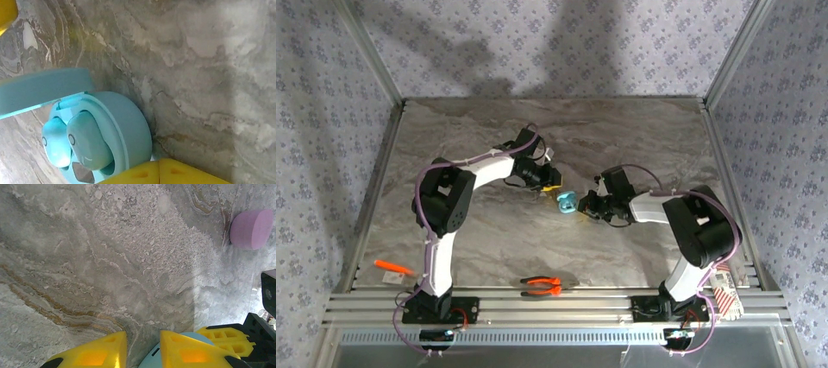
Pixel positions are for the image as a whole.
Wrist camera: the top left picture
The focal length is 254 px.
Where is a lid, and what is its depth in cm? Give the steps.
Pixel: (19, 96)
Edges: (14, 77), (25, 111)
Apparent span = √((25 - 14)² + (111 - 77)²) = 36 px
Real span ≈ 1.1 cm
Distance from the camera = focal length · real span / apparent span = 254 · 1.1 / 36 = 7.8 cm
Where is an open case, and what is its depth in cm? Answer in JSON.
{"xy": [128, 126], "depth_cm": 8.7}
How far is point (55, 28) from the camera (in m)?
0.133
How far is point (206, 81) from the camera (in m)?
0.076
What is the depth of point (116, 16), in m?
0.098
